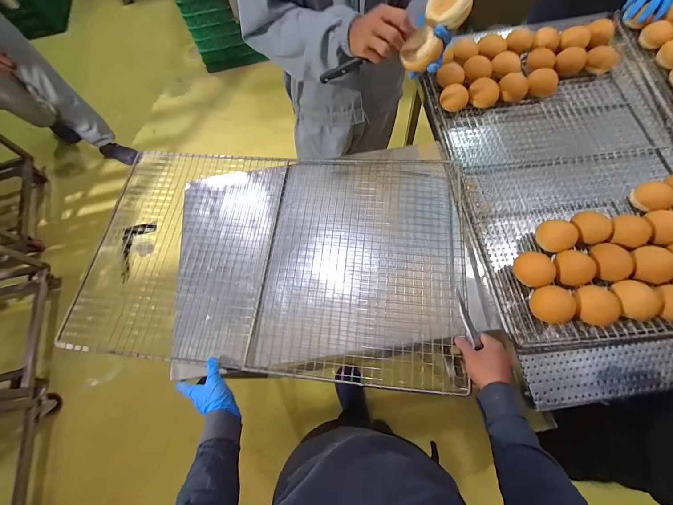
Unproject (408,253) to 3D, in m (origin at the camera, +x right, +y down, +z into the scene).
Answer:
(0.168, 0.002, 0.710)

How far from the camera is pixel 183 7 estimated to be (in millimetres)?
1866

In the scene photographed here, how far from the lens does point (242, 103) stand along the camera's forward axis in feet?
6.488

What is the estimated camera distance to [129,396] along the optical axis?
1.564m

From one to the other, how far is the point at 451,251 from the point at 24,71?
201.5 centimetres

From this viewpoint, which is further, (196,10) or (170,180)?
(196,10)

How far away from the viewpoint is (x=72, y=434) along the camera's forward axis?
1436 millimetres

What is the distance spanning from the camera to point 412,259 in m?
0.702

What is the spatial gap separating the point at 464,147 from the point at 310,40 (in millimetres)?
467

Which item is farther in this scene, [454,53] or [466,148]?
[454,53]

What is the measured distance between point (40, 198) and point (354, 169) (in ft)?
6.702

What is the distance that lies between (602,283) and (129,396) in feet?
6.505

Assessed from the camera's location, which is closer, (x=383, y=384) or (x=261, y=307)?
(x=383, y=384)

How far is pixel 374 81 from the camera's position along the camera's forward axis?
2.933 feet

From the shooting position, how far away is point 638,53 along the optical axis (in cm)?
90.7

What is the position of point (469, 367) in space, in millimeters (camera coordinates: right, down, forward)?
(234, 202, 539)

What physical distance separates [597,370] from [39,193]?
2621 millimetres

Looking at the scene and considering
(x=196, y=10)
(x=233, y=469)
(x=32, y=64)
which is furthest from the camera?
(x=196, y=10)

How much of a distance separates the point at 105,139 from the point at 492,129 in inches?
82.02

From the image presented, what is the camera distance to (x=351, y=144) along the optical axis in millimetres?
1005

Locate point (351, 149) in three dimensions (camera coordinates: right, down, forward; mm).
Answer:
(51, -341, 1017)

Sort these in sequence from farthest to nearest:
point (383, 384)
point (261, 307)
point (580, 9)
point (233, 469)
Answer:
1. point (580, 9)
2. point (261, 307)
3. point (383, 384)
4. point (233, 469)

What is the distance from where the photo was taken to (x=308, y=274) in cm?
70.5
